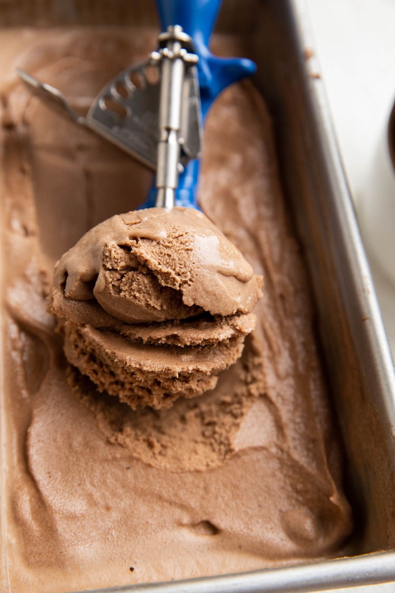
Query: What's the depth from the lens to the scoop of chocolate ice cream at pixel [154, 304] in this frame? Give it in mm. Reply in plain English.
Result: The depth of the scoop of chocolate ice cream at pixel [154, 304] is 185 mm.
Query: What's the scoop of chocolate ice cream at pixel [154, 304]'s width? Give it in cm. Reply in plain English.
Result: The width across the scoop of chocolate ice cream at pixel [154, 304] works out to 5.8 cm.
